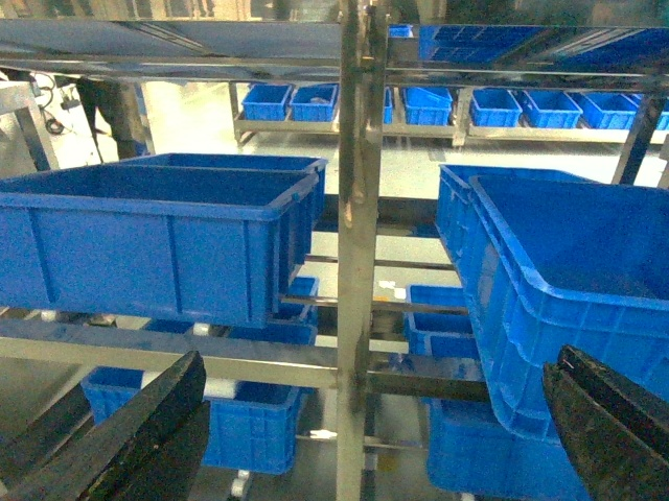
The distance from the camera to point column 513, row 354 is 0.416m.
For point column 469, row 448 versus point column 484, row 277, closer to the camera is point column 484, row 277.
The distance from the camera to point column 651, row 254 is 0.705m.
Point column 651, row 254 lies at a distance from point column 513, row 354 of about 0.462m.
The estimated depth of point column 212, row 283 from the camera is 0.562m.
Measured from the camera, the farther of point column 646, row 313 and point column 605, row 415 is point column 646, row 313.
